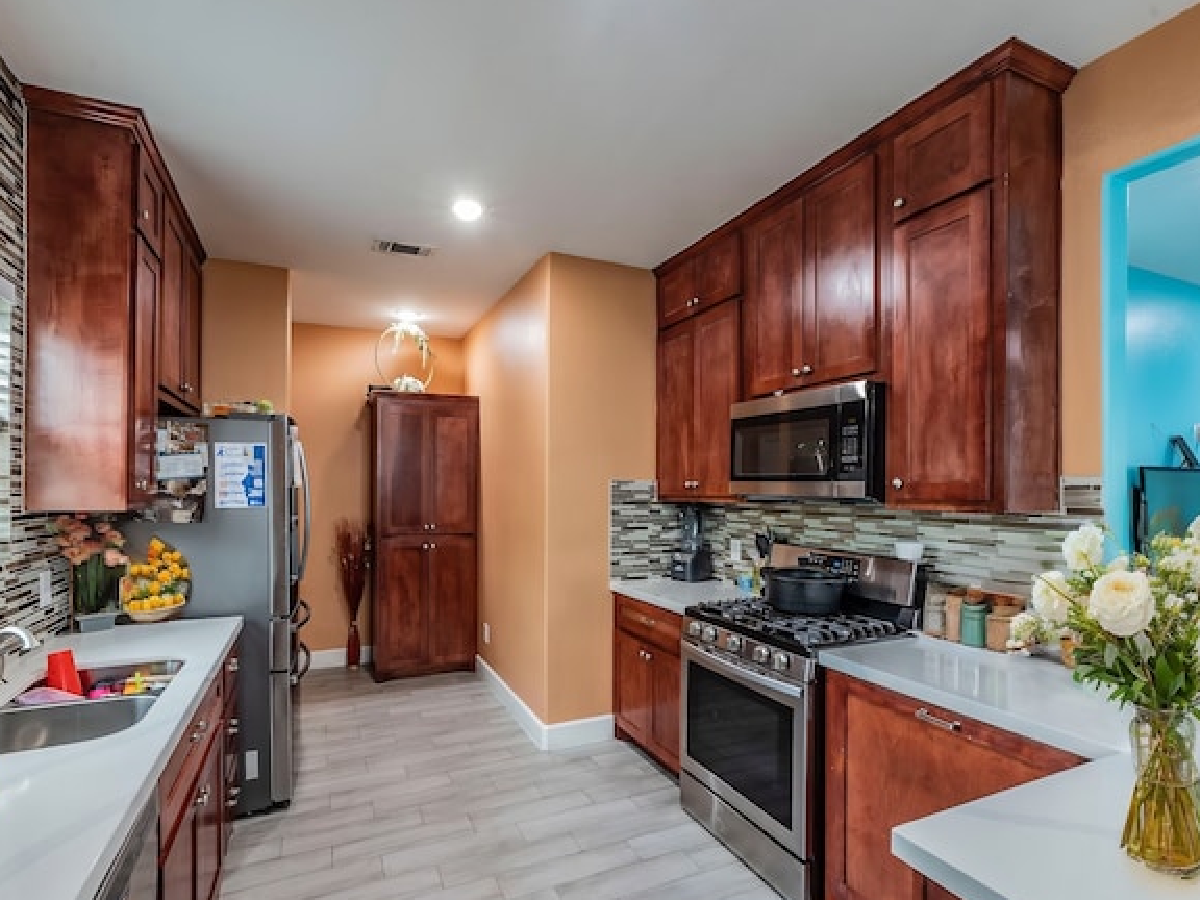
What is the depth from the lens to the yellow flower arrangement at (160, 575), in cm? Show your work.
Edge pixels: (154, 536), (154, 611)
True size across the view ≈ 30.0 cm
Apparent size = 611 - 536 = 75 px
Focal length ≈ 610 px
Depth = focal length * true size / apparent size = 610 * 30.0 / 75 = 244.0 cm
